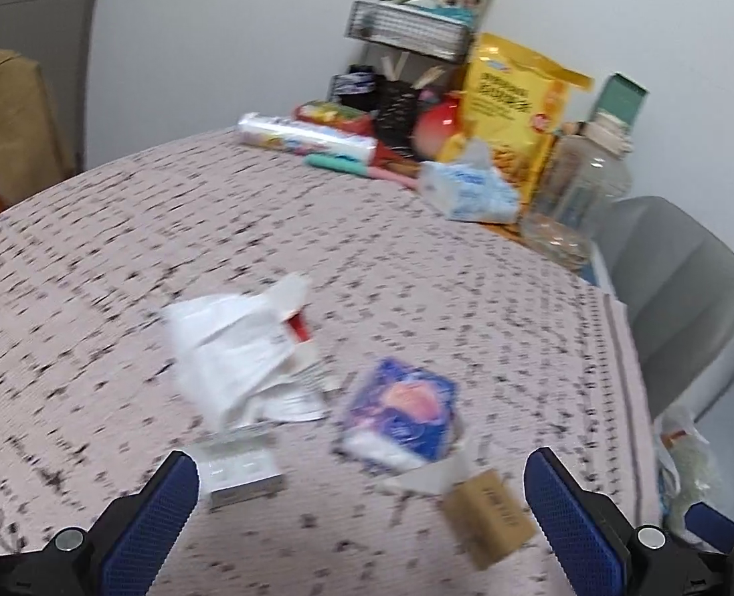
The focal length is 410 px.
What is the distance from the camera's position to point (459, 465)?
235mm

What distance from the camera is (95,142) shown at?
4.639ft

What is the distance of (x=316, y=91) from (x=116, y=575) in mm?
1161

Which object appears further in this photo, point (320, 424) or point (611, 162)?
point (611, 162)

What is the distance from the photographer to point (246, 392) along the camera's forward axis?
20.0 centimetres

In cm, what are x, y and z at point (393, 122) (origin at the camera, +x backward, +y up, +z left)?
(-81.5, 37.4, -5.6)

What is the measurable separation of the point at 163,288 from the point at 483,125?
58.3 cm

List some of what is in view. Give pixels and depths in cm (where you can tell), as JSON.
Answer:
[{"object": "pink tablecloth", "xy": [105, 285], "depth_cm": 26.7}, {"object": "yellow snack bag", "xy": [520, 97], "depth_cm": 61.8}, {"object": "tissue pack", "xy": [466, 188], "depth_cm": 51.3}, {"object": "clear jar", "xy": [583, 184]}]

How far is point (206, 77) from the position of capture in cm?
111.4

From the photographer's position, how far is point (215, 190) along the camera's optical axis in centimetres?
43.0

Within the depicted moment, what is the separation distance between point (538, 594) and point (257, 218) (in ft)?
1.289

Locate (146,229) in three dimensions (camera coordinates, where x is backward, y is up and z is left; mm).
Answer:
(-337, 67, 201)

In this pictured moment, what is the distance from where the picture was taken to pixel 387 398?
0.237 m

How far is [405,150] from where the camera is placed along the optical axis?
0.779m

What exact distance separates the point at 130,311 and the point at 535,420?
0.309m

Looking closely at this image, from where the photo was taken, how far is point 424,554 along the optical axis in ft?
0.595

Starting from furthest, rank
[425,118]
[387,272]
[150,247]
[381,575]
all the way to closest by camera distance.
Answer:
[425,118] > [387,272] > [150,247] > [381,575]

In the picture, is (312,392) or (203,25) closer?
(312,392)
